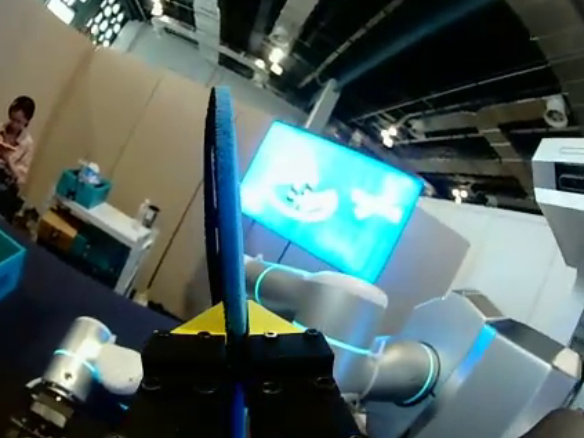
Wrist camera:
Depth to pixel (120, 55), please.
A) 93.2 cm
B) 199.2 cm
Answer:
B) 199.2 cm
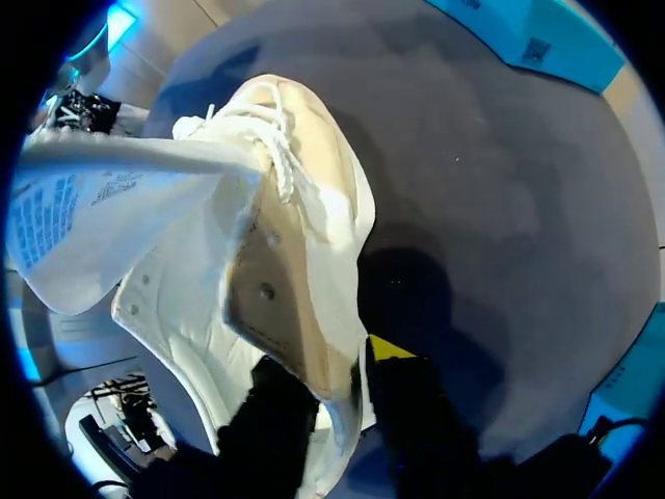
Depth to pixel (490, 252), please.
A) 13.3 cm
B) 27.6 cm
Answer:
A) 13.3 cm
